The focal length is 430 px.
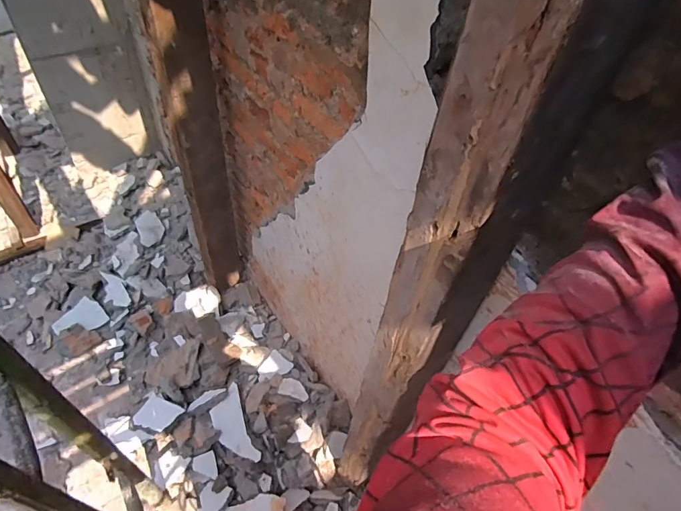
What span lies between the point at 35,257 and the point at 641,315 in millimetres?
1975

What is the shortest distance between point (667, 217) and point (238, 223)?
52.90 inches

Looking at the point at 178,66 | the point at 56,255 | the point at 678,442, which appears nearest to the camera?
the point at 678,442

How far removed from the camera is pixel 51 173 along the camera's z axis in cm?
193.7

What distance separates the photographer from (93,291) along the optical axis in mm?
1551

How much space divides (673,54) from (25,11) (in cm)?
182.0

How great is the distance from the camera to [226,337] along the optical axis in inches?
56.89

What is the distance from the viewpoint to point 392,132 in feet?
2.088

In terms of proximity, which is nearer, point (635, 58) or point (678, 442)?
point (635, 58)

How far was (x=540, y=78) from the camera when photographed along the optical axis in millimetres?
300

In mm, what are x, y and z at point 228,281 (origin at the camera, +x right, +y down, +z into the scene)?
(-421, 97, 1562)

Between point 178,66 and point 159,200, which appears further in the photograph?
point 159,200

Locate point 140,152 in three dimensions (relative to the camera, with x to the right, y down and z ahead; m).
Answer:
(-0.963, -0.494, 1.983)

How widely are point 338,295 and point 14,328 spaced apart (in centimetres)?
125.4

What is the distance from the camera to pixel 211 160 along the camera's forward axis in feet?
3.872

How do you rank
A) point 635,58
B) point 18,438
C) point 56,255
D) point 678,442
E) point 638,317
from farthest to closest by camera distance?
point 56,255
point 678,442
point 18,438
point 635,58
point 638,317

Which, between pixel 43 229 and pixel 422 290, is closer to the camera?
pixel 422 290

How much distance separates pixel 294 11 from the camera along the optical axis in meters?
0.743

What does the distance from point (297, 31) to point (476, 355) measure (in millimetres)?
686

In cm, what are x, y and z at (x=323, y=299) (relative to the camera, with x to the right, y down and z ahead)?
(-5.1, 11.6, 113.7)

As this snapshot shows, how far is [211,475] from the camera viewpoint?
1.204 meters

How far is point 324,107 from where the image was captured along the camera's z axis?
2.624 ft

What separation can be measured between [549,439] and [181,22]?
100.3cm
